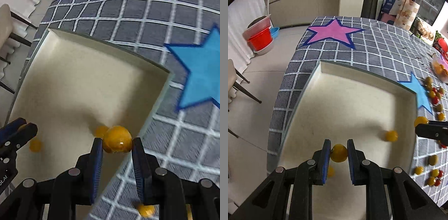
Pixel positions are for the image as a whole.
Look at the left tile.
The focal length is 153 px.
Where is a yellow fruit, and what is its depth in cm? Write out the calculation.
Pixel: (118, 139)
Opposite edges: (117, 125), (117, 152)
Size in the image = 152 - 125 = 27 px
True size ≈ 2.2 cm
Distance = focal length × true size / size in the image = 153 × 2.2 / 27 = 12.5 cm
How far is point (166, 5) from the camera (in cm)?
18.8
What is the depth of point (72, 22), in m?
0.24
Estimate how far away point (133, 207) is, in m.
0.17
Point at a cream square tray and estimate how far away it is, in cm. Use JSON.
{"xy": [110, 52], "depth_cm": 19.5}
